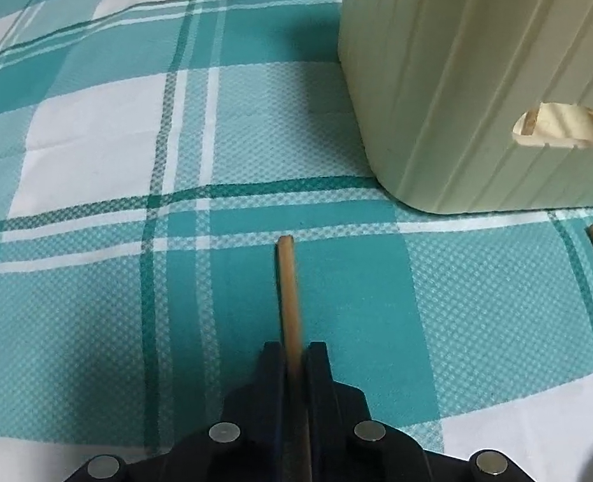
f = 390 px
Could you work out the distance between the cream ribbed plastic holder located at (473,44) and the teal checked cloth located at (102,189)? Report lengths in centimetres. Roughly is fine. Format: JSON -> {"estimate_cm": 15}
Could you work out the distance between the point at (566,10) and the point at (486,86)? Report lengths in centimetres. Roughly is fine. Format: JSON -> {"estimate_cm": 3}
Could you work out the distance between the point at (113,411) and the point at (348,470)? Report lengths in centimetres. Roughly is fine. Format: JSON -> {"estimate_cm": 9}
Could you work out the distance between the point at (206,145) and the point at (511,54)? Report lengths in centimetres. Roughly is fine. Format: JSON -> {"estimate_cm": 13}
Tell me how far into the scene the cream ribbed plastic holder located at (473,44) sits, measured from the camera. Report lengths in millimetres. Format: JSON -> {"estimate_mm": 83}
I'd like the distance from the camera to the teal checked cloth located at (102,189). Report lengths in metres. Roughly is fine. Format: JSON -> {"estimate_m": 0.16}
